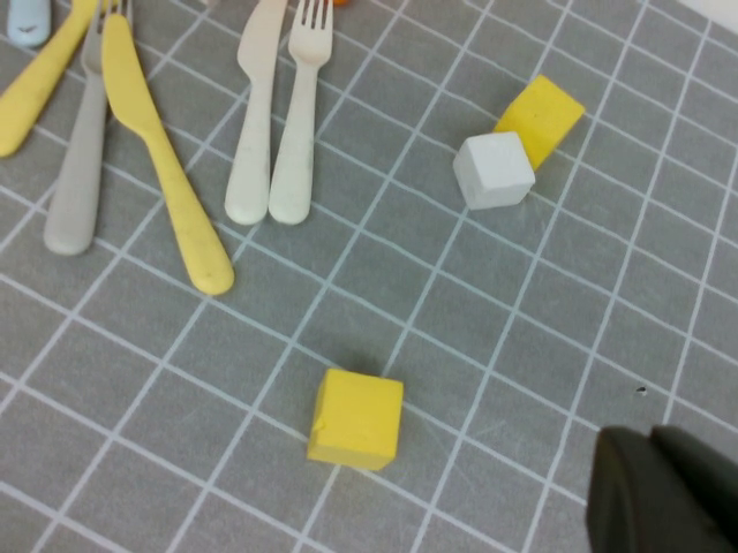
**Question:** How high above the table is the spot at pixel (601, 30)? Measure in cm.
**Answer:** It's 0.0 centimeters up.

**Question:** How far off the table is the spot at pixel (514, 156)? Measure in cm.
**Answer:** Its height is 3.0 centimeters.

